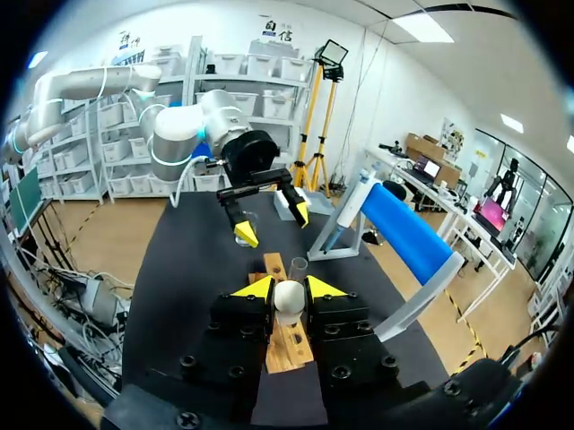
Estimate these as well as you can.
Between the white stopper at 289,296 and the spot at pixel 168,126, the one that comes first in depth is the white stopper at 289,296.
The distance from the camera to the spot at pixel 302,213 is 0.3 meters.
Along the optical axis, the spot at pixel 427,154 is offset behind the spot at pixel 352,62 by 0.7 meters.
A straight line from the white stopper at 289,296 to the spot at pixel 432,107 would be 4.2 meters long.
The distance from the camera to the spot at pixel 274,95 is 1.5 meters.
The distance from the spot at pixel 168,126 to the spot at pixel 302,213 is 0.3 meters.
